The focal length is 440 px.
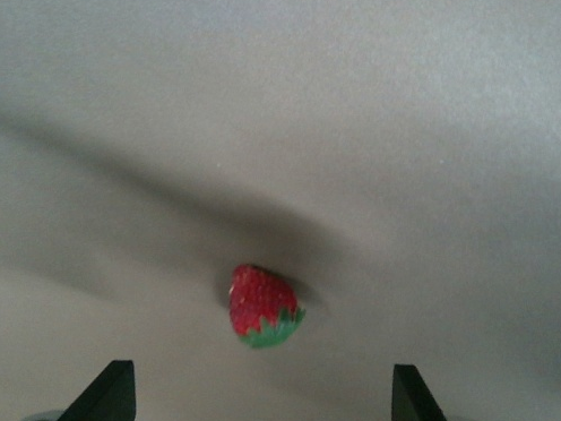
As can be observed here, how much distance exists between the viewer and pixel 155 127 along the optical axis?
0.181 metres

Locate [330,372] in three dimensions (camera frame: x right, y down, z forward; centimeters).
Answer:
(2.6, 8.3, 22.1)

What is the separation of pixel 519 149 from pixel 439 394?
13.0 cm

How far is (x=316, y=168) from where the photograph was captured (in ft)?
0.605

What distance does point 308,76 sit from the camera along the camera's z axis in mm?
172

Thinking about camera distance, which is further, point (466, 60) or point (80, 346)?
point (80, 346)

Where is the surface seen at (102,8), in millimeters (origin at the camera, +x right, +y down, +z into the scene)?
(-66, -75, 166)

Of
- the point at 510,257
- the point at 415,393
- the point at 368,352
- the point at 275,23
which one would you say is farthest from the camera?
the point at 368,352

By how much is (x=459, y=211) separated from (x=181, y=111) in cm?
12.5

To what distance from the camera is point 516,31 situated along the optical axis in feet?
0.536

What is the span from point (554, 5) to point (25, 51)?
20.1 centimetres

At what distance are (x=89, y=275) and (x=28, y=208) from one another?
3.9 centimetres

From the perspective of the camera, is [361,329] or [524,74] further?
[361,329]

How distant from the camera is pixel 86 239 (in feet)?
0.654

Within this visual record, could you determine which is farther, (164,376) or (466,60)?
(164,376)

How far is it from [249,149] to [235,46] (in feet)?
0.131

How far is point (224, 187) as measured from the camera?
0.618 feet

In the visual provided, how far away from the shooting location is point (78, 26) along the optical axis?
16.9 cm

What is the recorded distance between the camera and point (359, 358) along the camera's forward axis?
21.7cm

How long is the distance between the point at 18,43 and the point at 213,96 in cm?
7.6

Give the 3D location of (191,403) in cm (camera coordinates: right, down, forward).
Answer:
(-4.7, 10.3, 23.1)

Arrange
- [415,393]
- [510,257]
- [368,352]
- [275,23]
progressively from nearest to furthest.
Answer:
[415,393]
[275,23]
[510,257]
[368,352]

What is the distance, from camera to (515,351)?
0.699 feet
